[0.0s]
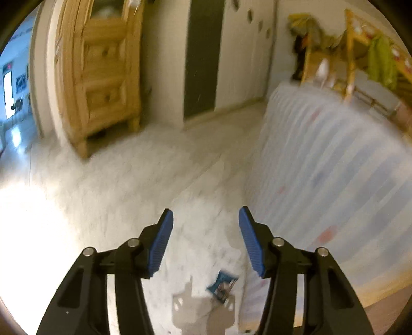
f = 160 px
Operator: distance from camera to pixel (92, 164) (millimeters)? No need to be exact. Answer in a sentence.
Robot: Pixel (92, 164) has a depth from the camera of 650 millimeters.
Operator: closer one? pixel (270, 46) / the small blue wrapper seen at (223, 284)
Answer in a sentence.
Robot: Of pixel (270, 46) and the small blue wrapper seen at (223, 284), the lower depth value goes to the small blue wrapper seen at (223, 284).
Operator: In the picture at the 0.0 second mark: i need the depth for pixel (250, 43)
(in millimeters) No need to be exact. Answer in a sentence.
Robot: The distance between the lens and pixel (250, 43) is 1178 millimeters.
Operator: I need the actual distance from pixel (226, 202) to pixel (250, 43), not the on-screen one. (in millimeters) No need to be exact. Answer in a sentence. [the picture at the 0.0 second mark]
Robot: Between pixel (226, 202) and pixel (250, 43), the distance is 1624 millimeters.
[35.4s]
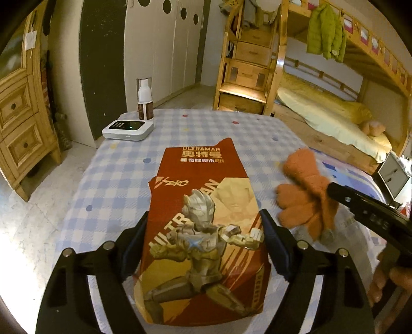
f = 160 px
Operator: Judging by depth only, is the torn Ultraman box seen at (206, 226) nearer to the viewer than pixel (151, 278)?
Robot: No.
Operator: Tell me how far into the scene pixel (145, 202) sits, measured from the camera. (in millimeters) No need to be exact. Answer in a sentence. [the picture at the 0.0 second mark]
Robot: Looking through the camera, pixel (145, 202) is about 524 millimeters away.
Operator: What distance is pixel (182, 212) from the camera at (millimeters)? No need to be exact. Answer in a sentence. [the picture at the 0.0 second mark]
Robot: From the lens, pixel (182, 212) is about 514 millimeters away.
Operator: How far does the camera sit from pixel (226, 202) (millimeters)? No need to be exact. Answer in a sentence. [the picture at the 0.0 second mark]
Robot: The estimated depth of pixel (226, 202) from the camera is 568 millimeters.
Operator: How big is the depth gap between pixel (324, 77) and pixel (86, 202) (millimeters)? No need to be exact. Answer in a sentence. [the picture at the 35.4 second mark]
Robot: The range offset of pixel (324, 77) beyond pixel (86, 202) is 1502 millimeters.
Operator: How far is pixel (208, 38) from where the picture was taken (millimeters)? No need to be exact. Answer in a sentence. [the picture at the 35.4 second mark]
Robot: The picture puts pixel (208, 38) at a depth of 1857 millimeters.
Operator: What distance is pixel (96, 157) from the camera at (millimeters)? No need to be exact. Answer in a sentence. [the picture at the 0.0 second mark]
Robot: Looking through the camera, pixel (96, 157) is about 689 millimeters away.
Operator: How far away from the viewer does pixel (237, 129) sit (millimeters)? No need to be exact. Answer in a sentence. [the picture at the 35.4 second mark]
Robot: The picture puts pixel (237, 129) at a depth of 317 millimeters.
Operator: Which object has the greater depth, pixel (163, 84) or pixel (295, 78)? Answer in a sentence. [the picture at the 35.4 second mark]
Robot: Measured from the camera, the farther of pixel (163, 84) and pixel (295, 78) is pixel (295, 78).
